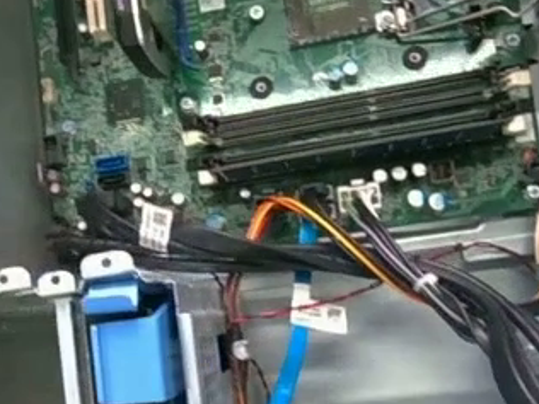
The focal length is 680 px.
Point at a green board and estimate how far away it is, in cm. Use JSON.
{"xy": [108, 111], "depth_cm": 36.2}
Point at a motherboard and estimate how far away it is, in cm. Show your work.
Position in the image: (253, 40)
Endpoints: (38, 57), (533, 57)
Size in the image = 533 - 38 = 495 px
Real size ~ 24.9 cm
Depth = focal length * real size / size in the image = 680 * 24.9 / 495 = 34.2 cm
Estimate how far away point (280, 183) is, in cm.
33.4
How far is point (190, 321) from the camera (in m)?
0.22
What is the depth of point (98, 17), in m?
0.35
